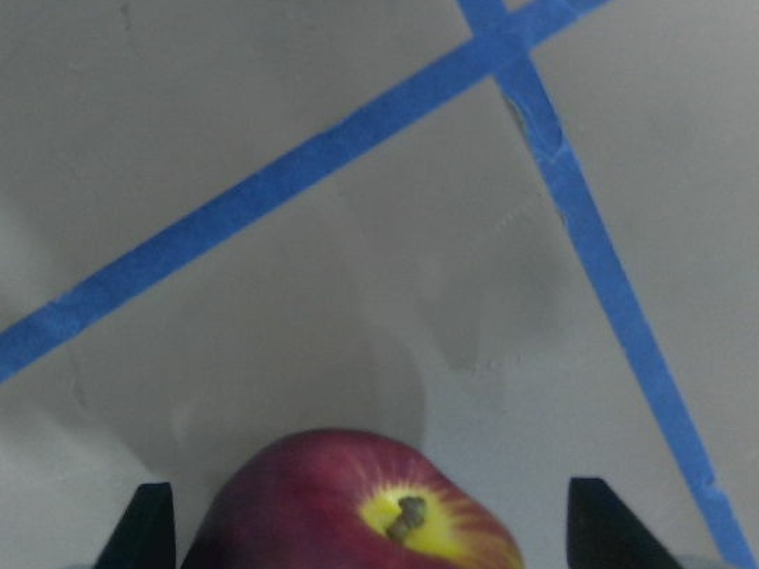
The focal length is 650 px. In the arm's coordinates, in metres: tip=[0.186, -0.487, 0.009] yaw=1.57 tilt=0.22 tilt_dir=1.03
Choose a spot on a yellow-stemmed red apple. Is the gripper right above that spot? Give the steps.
Yellow-stemmed red apple: pixel (335, 512)
Going straight down, the gripper lands at: (366, 495)
Offset right in the picture: about -0.010 m
Offset up in the picture: about 0.001 m
Picture right, in the arm's axes = (cos(yaw), sin(yaw)) = (cos(1.57), sin(1.57)) = (0.001, 1.000)
Picture up, in the arm's axes = (-sin(yaw), cos(yaw)) = (-1.000, 0.001)
Move = offset right * picture right + offset up * picture up = -0.010 * (0.001, 1.000) + 0.001 * (-1.000, 0.001) = (-0.001, -0.010) m
Target = tip + move = (0.186, -0.487) + (-0.001, -0.010) = (0.185, -0.497) m
Length of the move = sqrt((-0.001)^2 + (-0.010)^2) = 0.010 m
Lined up (within 0.02 m)? 0.010 < 0.02, so yes
